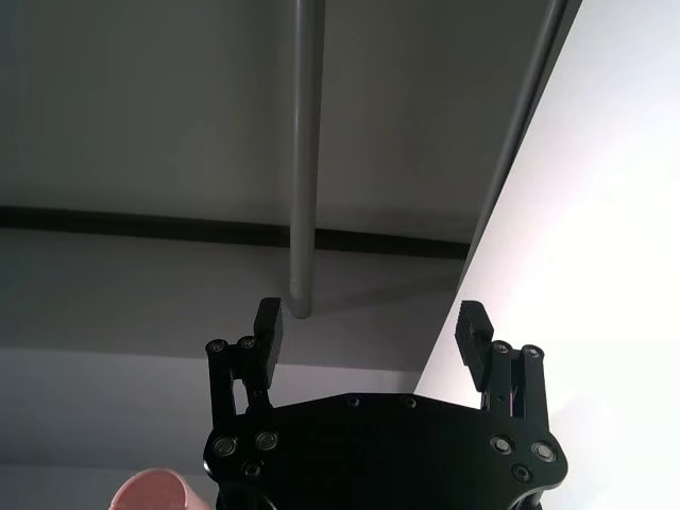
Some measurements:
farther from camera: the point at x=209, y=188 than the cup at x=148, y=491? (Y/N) Y.
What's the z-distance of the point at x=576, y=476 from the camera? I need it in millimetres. Close to 278 millimetres.
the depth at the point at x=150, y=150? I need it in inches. Close to 36.3 inches.
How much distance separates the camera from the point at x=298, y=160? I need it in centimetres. It's 69.8 centimetres away.
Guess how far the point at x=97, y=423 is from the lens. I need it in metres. It's 0.951 metres away.
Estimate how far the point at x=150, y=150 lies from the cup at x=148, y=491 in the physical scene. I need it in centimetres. I get 79.1 centimetres.
